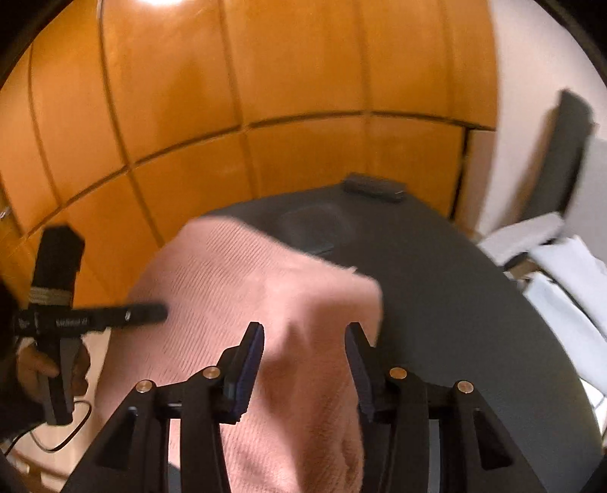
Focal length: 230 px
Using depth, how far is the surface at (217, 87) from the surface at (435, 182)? Approximately 88.9 cm.
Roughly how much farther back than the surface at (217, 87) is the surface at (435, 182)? Approximately 34.5 cm.
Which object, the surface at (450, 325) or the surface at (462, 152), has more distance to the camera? The surface at (462, 152).
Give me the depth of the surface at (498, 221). Approximately 87.6 cm.
